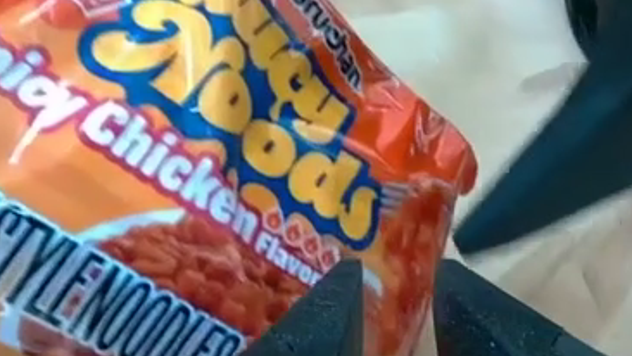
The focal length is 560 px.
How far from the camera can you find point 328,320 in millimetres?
77

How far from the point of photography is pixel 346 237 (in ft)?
0.400

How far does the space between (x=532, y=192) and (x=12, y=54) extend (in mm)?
111

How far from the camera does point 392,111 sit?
0.140 m

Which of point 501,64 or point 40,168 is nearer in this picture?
point 40,168

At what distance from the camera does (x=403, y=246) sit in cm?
13.1

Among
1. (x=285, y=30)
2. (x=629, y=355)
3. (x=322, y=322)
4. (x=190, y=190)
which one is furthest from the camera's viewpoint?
(x=629, y=355)

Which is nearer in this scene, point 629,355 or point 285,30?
point 285,30

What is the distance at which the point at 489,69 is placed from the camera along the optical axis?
0.275 m

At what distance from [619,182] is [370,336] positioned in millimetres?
80

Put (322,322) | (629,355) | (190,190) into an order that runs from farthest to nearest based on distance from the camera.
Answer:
(629,355), (190,190), (322,322)

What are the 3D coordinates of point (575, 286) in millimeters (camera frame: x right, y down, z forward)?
(127, 52, 263)

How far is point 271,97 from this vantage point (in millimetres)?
120

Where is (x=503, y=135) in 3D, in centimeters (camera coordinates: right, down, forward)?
(9.0, -2.0, 26.4)

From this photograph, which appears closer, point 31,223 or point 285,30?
point 31,223

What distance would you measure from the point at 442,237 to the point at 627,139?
0.172 feet

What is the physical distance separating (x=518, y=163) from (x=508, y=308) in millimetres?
62

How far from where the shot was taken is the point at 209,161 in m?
0.107

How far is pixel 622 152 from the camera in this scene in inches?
5.43

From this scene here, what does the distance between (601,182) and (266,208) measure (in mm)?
89

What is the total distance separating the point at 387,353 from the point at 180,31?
8.0 centimetres

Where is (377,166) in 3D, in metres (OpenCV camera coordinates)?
(0.015, -0.003, 0.132)

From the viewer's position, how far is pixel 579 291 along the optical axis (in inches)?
10.41
